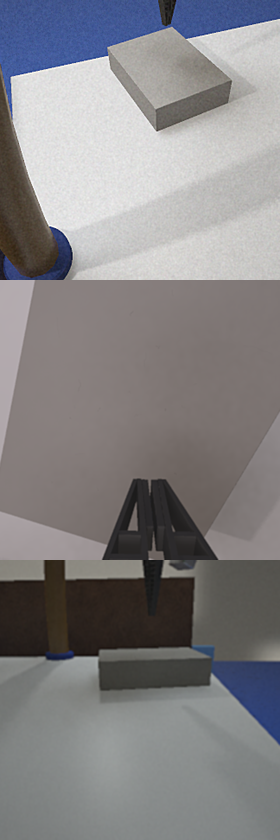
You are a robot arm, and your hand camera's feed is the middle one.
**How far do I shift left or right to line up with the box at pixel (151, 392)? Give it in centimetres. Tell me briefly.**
Close to 0.7 centimeters to the right.

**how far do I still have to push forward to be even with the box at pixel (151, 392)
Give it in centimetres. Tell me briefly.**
I'd say 7.9 centimeters.

